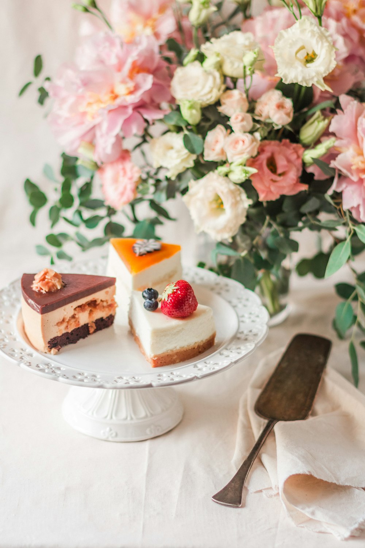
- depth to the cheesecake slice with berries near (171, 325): 0.741 m
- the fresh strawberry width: 0.035 m
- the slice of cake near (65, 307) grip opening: 0.072 m
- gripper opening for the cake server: 0.054 m
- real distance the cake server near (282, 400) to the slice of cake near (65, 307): 0.238 m
